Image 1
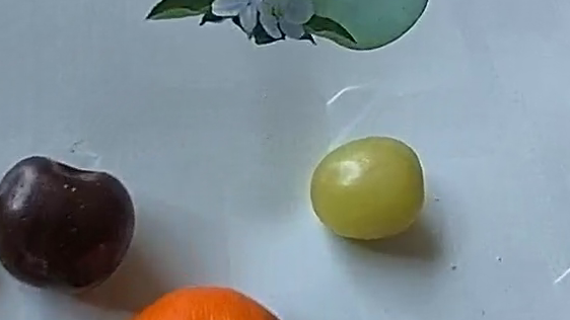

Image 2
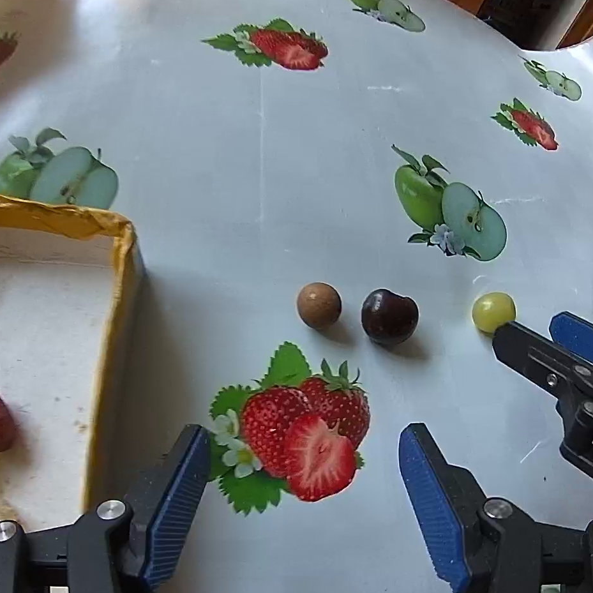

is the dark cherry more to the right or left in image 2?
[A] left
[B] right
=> B
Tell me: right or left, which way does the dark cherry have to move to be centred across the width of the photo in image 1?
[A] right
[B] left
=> A
